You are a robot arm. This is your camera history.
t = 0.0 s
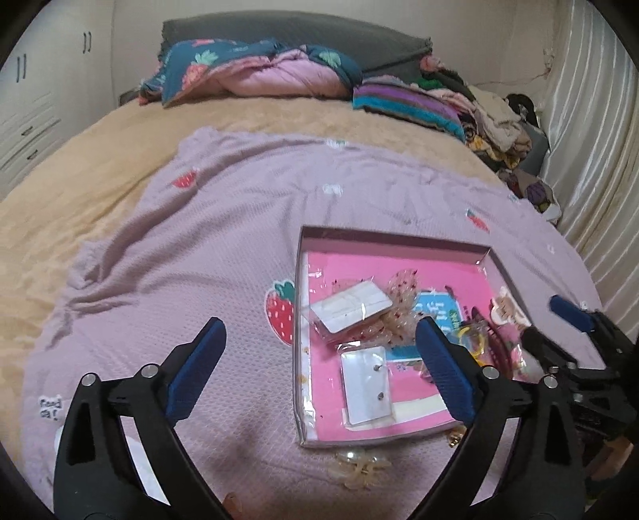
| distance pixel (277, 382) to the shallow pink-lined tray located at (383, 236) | 210 millimeters |
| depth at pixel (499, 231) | 422 millimeters |
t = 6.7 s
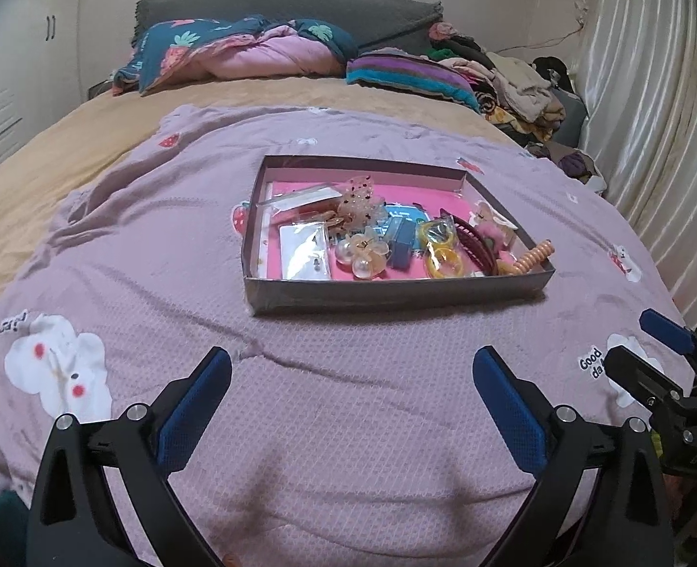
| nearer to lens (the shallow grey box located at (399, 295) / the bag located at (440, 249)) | the shallow grey box |
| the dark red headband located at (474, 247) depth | 299 millimeters |
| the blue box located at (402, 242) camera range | 262 millimeters |
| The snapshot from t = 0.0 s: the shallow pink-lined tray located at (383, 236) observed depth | 304 millimeters |
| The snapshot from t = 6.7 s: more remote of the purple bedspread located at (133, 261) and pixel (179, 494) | the purple bedspread located at (133, 261) |
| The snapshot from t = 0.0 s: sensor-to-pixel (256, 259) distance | 275 millimeters |
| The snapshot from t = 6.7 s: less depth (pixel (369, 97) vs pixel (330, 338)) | pixel (330, 338) |
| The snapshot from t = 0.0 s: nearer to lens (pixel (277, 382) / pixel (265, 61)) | pixel (277, 382) |
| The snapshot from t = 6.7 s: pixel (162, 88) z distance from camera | 874 millimeters |
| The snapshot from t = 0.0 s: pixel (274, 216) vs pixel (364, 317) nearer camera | pixel (364, 317) |
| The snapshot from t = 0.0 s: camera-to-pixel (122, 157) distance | 451 millimeters |
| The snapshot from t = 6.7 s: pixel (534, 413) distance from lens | 66 millimeters |
